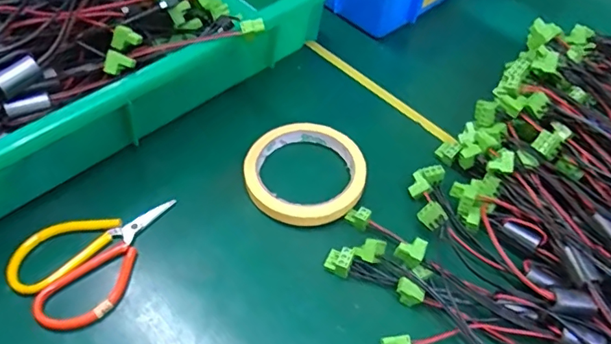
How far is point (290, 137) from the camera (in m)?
0.41
